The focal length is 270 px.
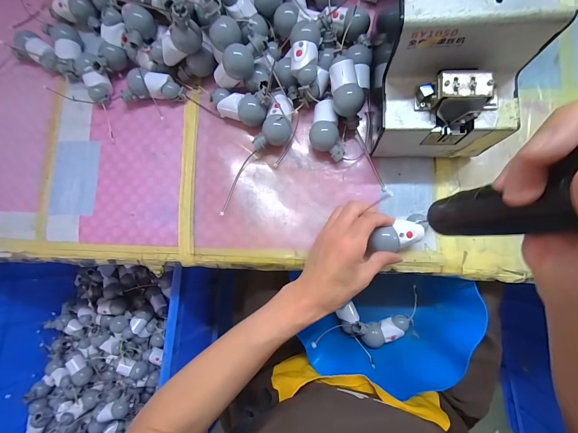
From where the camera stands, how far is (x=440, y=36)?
21.8 centimetres

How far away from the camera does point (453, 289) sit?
385 mm

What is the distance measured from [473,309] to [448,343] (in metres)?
0.06

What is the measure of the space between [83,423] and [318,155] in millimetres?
725

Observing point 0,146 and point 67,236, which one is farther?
point 0,146

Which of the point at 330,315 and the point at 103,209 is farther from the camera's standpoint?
the point at 330,315

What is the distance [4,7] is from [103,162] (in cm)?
34.9

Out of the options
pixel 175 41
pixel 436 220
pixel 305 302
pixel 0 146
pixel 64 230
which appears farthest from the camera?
pixel 0 146

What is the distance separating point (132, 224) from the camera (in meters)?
0.36

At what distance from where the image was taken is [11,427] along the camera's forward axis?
54.3 cm

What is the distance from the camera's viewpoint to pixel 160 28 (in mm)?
369

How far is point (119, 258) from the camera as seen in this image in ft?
1.21

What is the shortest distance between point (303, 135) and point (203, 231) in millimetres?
184

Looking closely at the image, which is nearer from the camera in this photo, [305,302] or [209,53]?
[305,302]

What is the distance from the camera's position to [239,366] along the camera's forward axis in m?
0.27

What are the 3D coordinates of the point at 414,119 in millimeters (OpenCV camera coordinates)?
(125, -97, 265)

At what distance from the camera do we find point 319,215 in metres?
0.34

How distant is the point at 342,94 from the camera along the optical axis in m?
0.31

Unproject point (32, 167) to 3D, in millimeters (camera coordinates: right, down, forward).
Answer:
(-385, -74, 401)

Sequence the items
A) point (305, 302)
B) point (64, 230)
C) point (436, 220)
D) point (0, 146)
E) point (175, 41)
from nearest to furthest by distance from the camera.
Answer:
1. point (436, 220)
2. point (305, 302)
3. point (175, 41)
4. point (64, 230)
5. point (0, 146)

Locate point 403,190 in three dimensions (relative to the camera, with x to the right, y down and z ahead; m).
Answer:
(0.144, -0.033, 0.335)

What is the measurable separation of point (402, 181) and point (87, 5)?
0.52m

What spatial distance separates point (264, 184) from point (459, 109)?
22.4cm
